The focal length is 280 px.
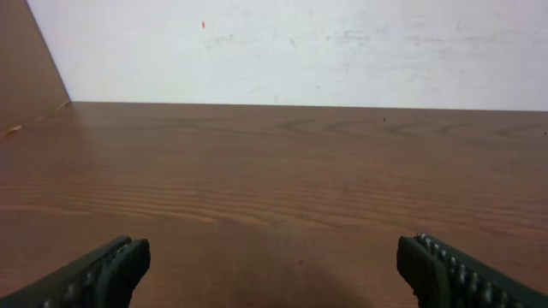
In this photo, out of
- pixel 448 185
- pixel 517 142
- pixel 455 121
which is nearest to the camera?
pixel 448 185

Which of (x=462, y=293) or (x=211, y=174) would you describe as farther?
(x=211, y=174)

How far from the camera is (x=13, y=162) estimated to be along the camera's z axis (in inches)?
17.43

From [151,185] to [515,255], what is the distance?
0.435 m

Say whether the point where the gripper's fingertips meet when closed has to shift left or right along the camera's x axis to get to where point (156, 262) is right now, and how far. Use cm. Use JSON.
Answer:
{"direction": "left", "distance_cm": 12.1}

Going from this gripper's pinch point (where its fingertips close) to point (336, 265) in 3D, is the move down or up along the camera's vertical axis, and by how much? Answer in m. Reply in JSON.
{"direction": "down", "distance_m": 0.077}

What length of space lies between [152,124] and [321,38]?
37.1cm

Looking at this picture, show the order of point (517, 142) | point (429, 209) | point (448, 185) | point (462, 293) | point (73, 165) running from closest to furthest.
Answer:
point (462, 293)
point (429, 209)
point (448, 185)
point (73, 165)
point (517, 142)

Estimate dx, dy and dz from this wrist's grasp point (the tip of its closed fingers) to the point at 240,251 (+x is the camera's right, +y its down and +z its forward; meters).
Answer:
(-0.037, 0.068, 0.195)

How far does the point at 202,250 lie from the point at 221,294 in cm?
5.7

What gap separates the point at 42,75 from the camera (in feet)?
1.923

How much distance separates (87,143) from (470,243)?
0.588 metres

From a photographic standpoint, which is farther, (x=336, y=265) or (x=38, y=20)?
(x=38, y=20)

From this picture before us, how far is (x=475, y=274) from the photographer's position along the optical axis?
0.064 metres

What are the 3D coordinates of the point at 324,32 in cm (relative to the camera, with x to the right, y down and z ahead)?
(9.4, -23.4, 53.3)

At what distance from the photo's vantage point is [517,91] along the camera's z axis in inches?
21.88

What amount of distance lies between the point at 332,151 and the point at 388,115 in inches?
7.56

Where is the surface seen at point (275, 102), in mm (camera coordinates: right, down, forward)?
(-2, -114, 612)

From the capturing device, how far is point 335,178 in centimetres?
39.3

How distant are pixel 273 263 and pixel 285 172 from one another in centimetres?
15.4

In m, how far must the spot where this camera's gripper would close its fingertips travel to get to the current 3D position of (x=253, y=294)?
0.182

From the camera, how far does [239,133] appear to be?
507 millimetres

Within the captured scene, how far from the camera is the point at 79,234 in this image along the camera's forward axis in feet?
1.022

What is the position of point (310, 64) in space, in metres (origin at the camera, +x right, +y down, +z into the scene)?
(0.069, -0.183, 0.565)

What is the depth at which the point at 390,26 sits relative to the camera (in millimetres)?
517

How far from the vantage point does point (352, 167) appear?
0.416m

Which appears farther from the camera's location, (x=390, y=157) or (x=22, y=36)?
(x=22, y=36)
